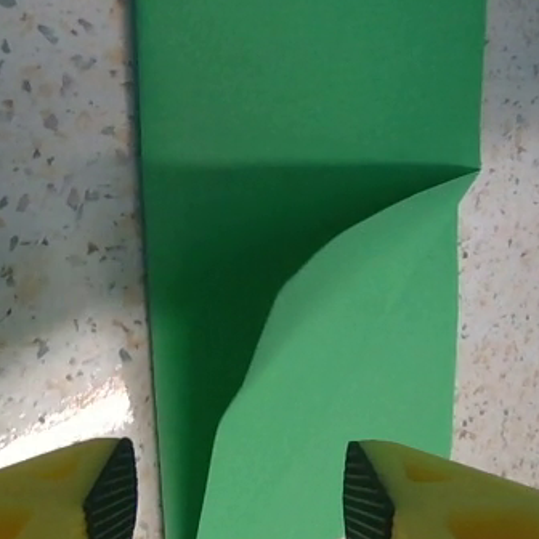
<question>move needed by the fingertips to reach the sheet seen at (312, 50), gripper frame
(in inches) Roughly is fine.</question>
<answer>1 inch right; 2 inches up; 3 inches forward.</answer>
